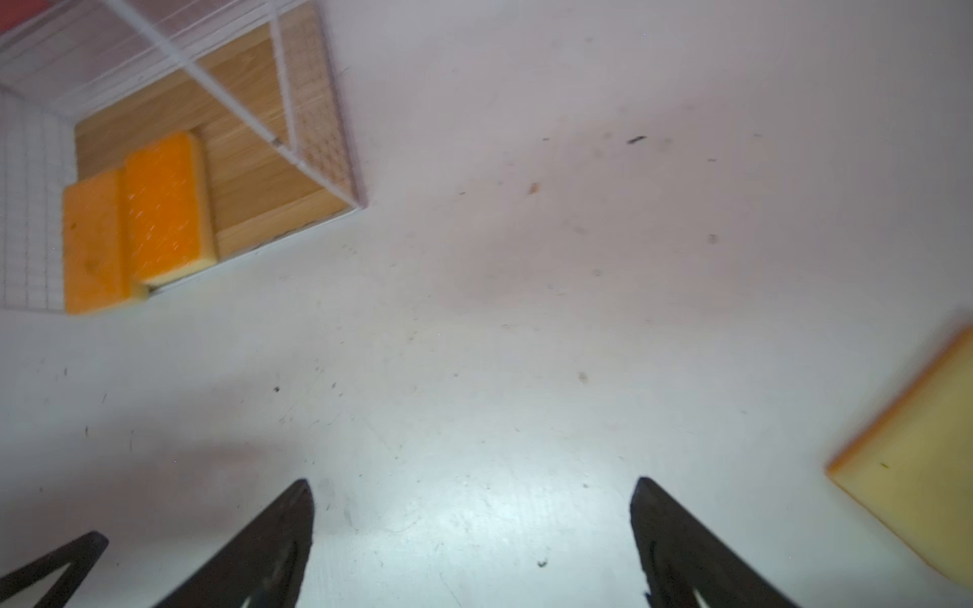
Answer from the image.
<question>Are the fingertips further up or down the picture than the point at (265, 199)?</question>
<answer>down</answer>
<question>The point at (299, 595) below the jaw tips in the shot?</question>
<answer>yes</answer>
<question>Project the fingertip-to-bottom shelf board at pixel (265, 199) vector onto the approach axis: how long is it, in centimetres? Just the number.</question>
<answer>24.6</answer>
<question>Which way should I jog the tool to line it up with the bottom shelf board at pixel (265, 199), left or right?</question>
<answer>left</answer>
